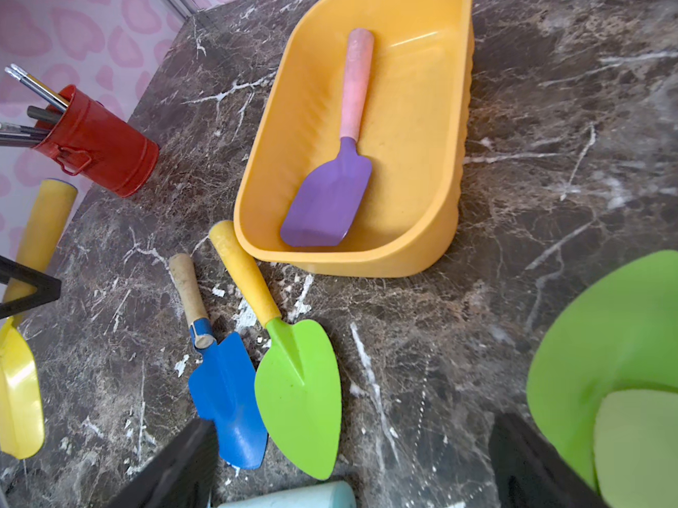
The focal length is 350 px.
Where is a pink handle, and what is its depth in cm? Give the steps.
Position in the image: (359, 41)
Edges: (349, 136), (362, 28)
Apparent span = √((362 - 349)² + (136 - 28)²) = 109 px
True span ≈ 9.5 cm
Distance from the camera = focal length × true span / apparent span = 350 × 9.5 / 109 = 30.5 cm
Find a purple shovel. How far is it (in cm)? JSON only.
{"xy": [332, 191], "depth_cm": 28.8}
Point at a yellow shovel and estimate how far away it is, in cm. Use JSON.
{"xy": [17, 404], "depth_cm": 24.2}
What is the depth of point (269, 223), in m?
0.275
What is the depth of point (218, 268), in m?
0.348
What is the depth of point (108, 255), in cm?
47.1
